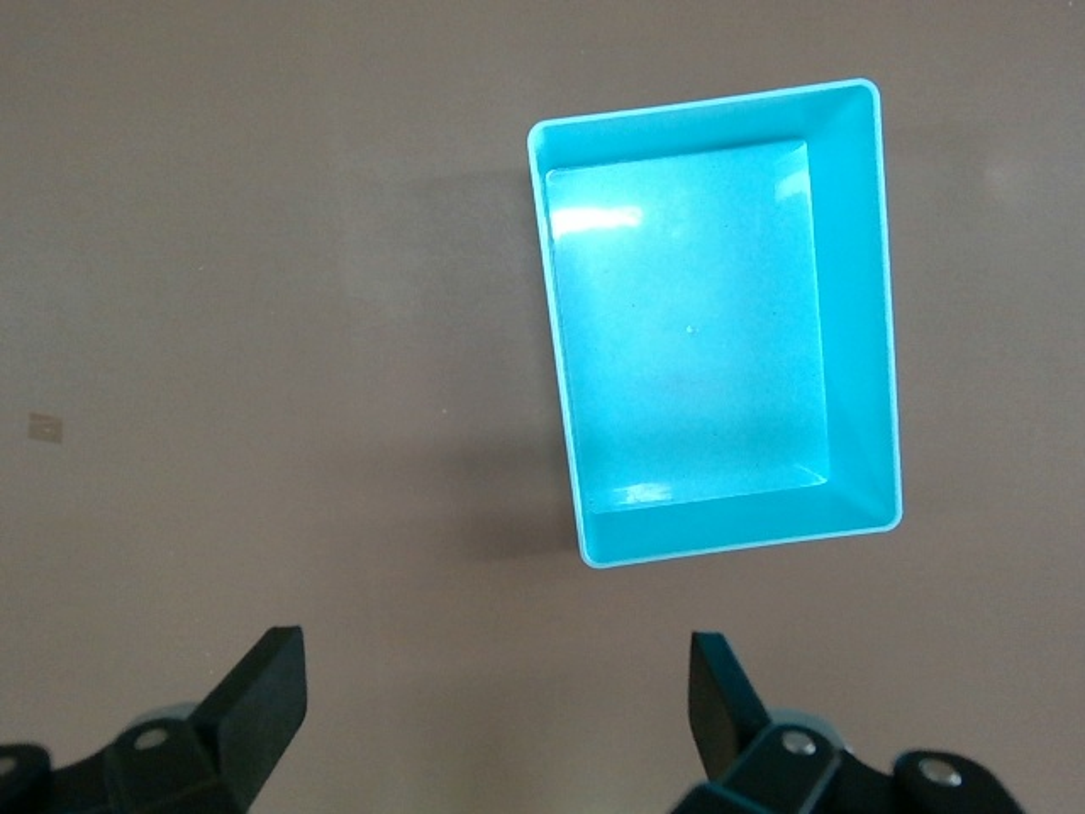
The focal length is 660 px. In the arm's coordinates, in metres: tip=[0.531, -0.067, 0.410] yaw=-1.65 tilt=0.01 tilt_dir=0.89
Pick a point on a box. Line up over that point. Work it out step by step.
Box: pixel (721, 323)
Going straight down, the gripper lands at: (534, 427)
Error right in the image ≈ 0.160 m
Error up in the image ≈ 0.087 m
Image right, in the arm's axes = (cos(yaw), sin(yaw)) = (cos(-1.65), sin(-1.65)) = (-0.079, -0.997)
Image up, in the arm's axes = (-sin(yaw), cos(yaw)) = (0.997, -0.079)
Move = error right × image right + error up × image up = 0.160 × (-0.079, -0.997) + 0.087 × (0.997, -0.079) = (0.074, -0.166) m
New position = tip + move = (0.531, -0.067) + (0.074, -0.166) = (0.605, -0.233) m
Distance to move = √(0.074² + (-0.166)²) = 0.182 m
Lined up to begin with (within 0.02 m)? 0.182 ≥ 0.02, so no
